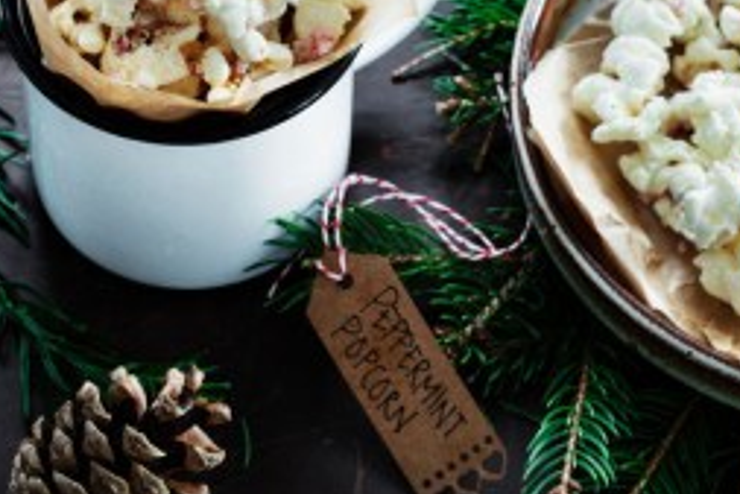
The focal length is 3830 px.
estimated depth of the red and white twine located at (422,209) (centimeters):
92.5
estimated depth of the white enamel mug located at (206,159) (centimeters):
85.7
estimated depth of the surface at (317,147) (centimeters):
88.4
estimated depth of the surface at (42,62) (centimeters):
85.3
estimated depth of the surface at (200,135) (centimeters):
84.6
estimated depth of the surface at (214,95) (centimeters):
84.5
